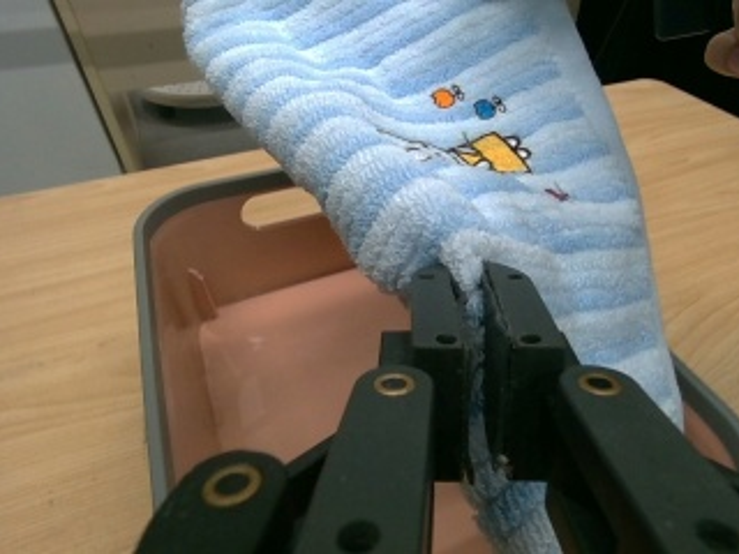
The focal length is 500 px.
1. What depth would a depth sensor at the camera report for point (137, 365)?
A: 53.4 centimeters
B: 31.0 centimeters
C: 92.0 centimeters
B
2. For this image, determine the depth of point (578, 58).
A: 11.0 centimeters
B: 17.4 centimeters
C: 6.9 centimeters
B
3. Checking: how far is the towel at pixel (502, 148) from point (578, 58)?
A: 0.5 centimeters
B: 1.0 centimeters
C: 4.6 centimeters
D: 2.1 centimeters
C
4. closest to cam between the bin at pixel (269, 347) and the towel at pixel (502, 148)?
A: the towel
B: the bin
A
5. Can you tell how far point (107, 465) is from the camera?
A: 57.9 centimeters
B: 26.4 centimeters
B
